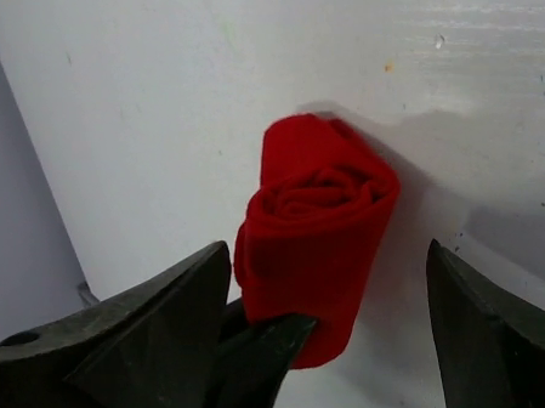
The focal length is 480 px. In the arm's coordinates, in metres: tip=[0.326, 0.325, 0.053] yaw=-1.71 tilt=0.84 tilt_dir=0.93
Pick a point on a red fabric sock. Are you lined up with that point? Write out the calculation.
Red fabric sock: pixel (318, 211)
Spot straight below the gripper: (334, 251)
Error right in the image ≈ -0.007 m
Error up in the image ≈ 0.011 m
Image right, in the arm's axes = (cos(yaw), sin(yaw)) = (cos(-1.71), sin(-1.71)) = (-0.139, -0.990)
Image up, in the arm's axes = (-sin(yaw), cos(yaw)) = (0.990, -0.139)
Move = error right × image right + error up × image up = -0.007 × (-0.139, -0.990) + 0.011 × (0.990, -0.139) = (0.012, 0.005) m
New position = tip + move = (0.326, 0.325) + (0.012, 0.005) = (0.338, 0.330) m
Length of the move = √(0.012² + 0.005²) = 0.013 m
Lined up (within 0.02 m)? 0.013 < 0.02, so yes
